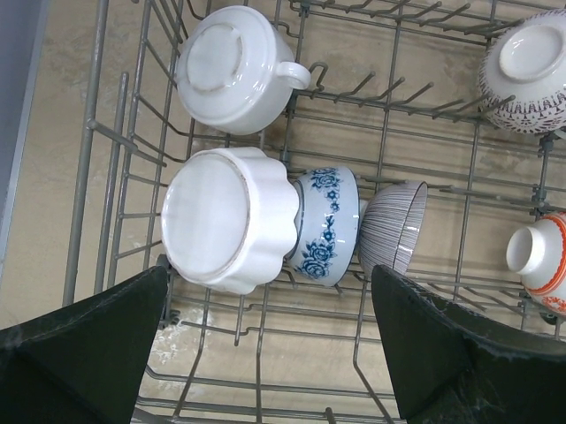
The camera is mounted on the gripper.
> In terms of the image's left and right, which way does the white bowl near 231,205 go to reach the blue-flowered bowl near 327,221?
right
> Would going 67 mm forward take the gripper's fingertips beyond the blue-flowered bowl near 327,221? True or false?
False
